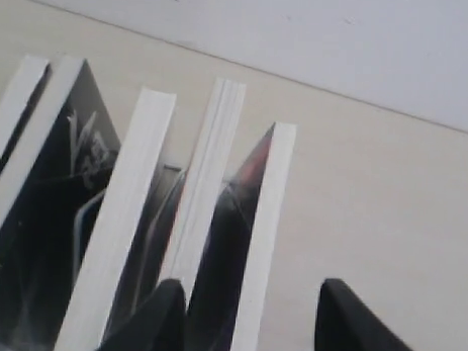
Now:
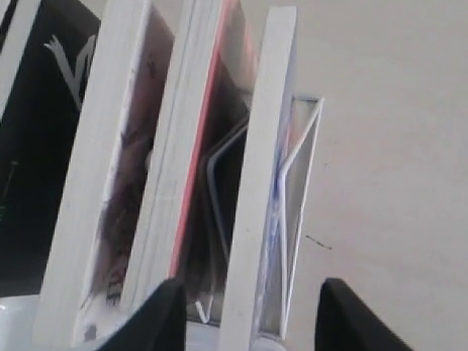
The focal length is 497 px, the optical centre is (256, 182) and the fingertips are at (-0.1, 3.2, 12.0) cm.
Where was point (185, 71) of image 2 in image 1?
[206, 162]
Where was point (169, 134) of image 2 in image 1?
[189, 212]
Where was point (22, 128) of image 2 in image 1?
[36, 188]
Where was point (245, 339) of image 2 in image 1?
out of view
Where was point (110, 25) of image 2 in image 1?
[144, 111]
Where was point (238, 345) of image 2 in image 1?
out of view
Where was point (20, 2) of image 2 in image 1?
[53, 77]
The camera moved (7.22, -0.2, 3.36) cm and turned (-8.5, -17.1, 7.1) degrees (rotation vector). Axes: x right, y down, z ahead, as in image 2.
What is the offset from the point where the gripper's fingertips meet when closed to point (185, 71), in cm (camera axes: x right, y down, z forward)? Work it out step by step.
Match in image 1: (206, 162)
Lens distortion: small
With the camera's turn undone = (206, 162) rotated by (8.5, 17.1, -7.1) degrees = (349, 83)
Shift in x = 349 - 185 = 164 px
Pixels from centre = 349 - 256 = 93 px
Depth = (focal length · move right - pixels from centre · move ahead) / shift = (497 · 7.22 - 93 · 3.36) / 164 = (3588.34 - 312.48) / 164 = 3275.86 / 164 = 20.0 cm
Right of the camera = (x - centre x) · depth / focal length = (185 - 256) · 20.0 / 497 = -2.9 cm
Down from the camera = (y - centre y) · depth / focal length = (71 - 182) · 20.0 / 497 = -4.5 cm
From the fingertips = (right, down, depth) - fingertips = (-2.9, -4.5, 20.0) - (-0.1, 3.2, 12.0) = (-2.8, -7.7, 8.0) cm
Between the fingers? no
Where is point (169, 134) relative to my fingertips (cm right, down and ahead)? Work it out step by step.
Match in image 1: (189, 212)
Lens distortion: small
With the camera's turn undone = (189, 212) rotated by (8.5, 17.1, -7.1) degrees = (338, 137)
Shift in x = 338 - 169 = 169 px
Pixels from centre = 338 - 256 = 82 px
Depth = (focal length · move right - pixels from centre · move ahead) / shift = (497 · 7.22 - 82 · 3.36) / 169 = (3588.34 - 275.52) / 169 = 3312.82 / 169 = 19.6 cm
Right of the camera = (x - centre x) · depth / focal length = (169 - 256) · 19.6 / 497 = -3.4 cm
Down from the camera = (y - centre y) · depth / focal length = (134 - 182) · 19.6 / 497 = -1.9 cm
From the fingertips = (right, down, depth) - fingertips = (-3.4, -1.9, 19.6) - (-0.1, 3.2, 12.0) = (-3.3, -5.1, 7.6) cm
Between the fingers? no
